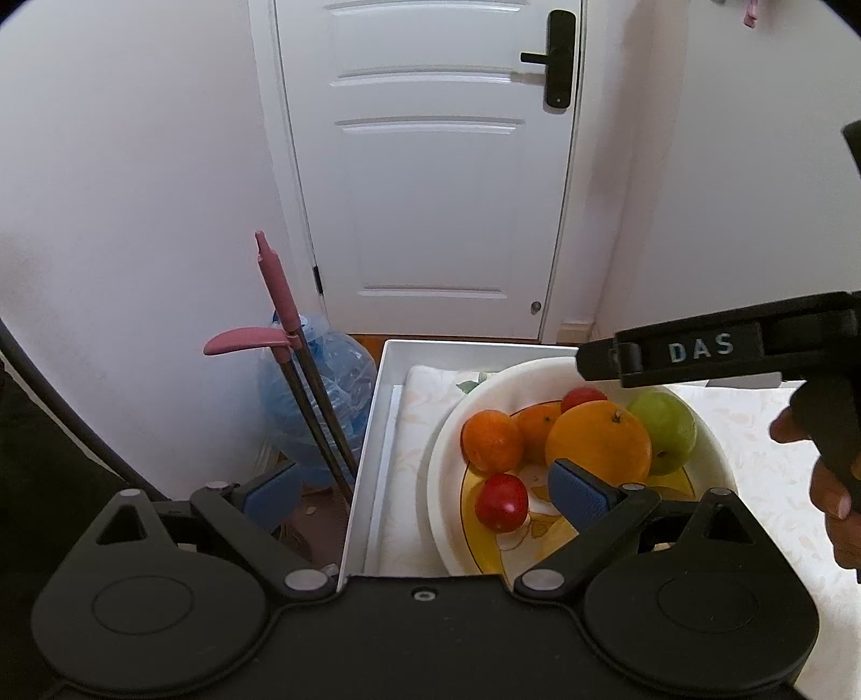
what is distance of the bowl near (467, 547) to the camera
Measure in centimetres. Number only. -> 20.5
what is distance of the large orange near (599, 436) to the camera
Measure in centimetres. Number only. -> 18.4
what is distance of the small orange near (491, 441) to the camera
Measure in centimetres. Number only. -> 22.0
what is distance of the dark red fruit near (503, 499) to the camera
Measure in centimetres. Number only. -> 20.5
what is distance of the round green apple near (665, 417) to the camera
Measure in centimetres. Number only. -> 21.0
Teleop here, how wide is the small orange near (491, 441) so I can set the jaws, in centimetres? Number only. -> 3.6
